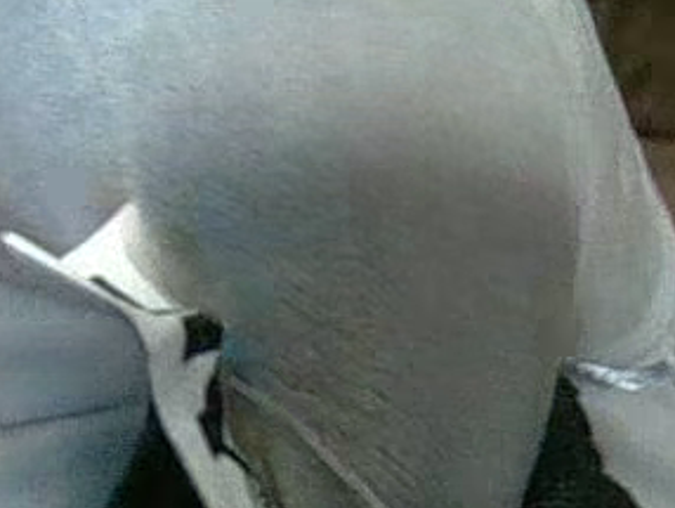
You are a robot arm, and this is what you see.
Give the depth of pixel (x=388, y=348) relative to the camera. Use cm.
6.4 centimetres
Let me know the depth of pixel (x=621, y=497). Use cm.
6.6 centimetres
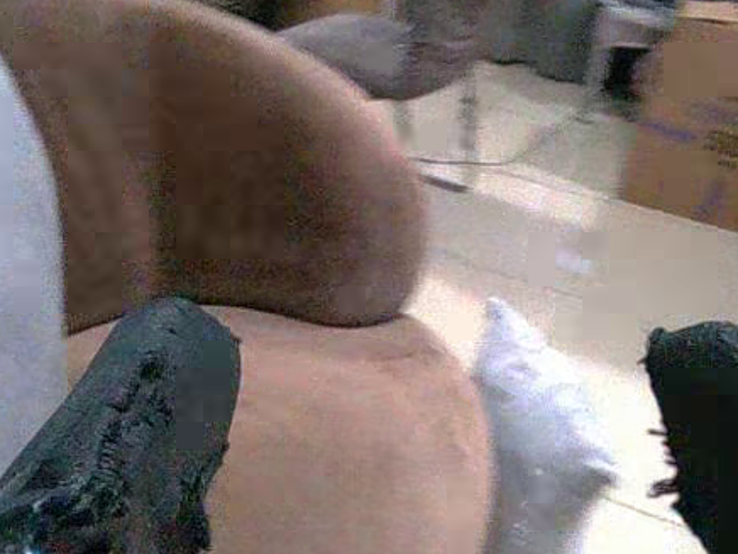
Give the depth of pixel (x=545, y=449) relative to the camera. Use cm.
72.9 centimetres
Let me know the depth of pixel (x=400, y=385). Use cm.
73.5 centimetres
